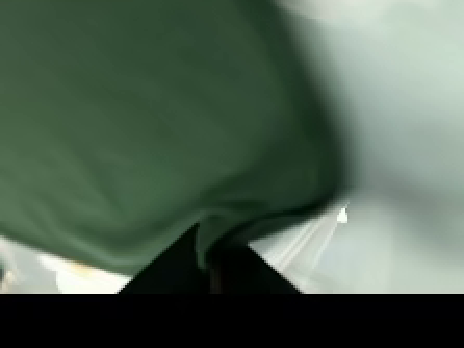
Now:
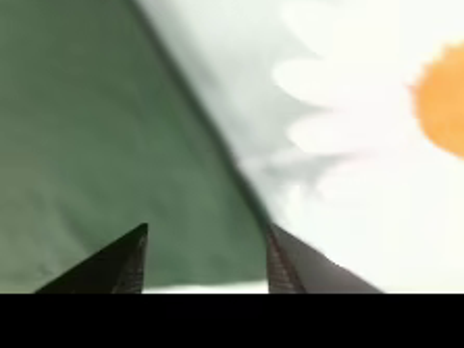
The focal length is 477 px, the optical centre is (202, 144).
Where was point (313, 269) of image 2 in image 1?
on the gripper
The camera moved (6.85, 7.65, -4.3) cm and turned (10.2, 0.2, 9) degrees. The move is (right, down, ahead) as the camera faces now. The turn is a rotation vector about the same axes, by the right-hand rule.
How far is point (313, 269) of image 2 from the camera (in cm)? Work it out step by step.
In image 1: it moves with the camera, so can't triangulate
Depth ≈ 14.8 cm
